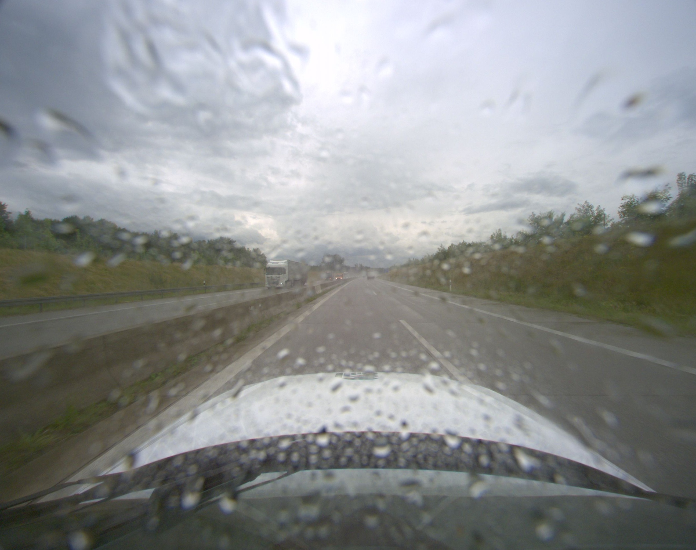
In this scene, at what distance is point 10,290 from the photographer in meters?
15.3

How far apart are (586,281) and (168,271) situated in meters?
38.8

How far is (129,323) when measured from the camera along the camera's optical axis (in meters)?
4.04

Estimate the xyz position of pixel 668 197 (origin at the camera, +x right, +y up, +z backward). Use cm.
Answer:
(2136, 506, -1762)

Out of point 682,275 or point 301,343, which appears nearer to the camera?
point 301,343

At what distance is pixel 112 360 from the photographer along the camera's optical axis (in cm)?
338

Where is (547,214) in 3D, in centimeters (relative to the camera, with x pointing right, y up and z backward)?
(1951, 583, -2614)

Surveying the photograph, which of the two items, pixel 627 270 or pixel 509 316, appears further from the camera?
pixel 627 270

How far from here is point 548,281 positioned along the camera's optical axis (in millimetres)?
17528

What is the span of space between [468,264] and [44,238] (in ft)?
150

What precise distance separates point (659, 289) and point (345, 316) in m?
13.2

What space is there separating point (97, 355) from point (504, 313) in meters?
11.0

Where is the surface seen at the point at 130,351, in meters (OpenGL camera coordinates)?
(-3.16, -1.09, -3.70)

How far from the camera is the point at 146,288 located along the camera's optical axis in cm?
2413

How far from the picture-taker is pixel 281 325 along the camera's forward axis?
8.14 meters

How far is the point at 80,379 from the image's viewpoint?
301 cm

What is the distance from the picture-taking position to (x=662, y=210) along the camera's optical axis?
57.2 ft

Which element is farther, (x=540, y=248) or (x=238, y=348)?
(x=540, y=248)

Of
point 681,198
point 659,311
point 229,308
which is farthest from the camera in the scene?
point 681,198

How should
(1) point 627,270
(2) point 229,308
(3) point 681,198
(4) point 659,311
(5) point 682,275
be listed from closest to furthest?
(2) point 229,308 < (4) point 659,311 < (5) point 682,275 < (1) point 627,270 < (3) point 681,198

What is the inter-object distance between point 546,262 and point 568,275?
4.22 metres

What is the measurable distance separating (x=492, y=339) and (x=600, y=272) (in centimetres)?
1301

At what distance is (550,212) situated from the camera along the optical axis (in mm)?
25980
